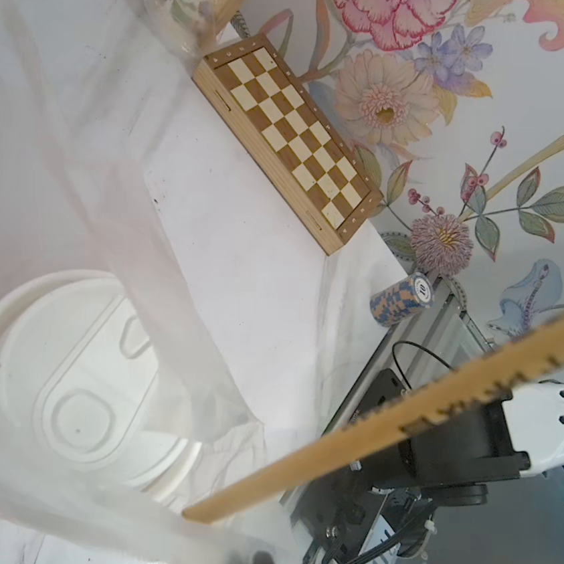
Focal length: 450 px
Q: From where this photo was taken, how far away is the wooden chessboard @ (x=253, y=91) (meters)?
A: 0.502 m
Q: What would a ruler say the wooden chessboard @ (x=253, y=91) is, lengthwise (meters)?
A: 0.239 m
